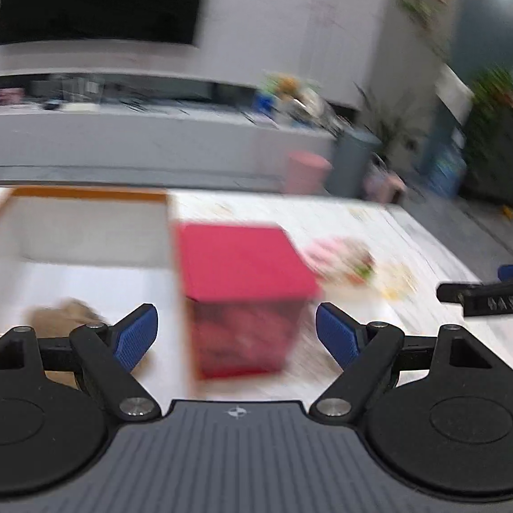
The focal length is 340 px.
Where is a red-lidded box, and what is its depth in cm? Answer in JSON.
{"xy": [248, 286], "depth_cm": 25.6}
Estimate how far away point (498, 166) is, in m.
2.274
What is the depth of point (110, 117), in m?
1.522
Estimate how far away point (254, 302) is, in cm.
25.3
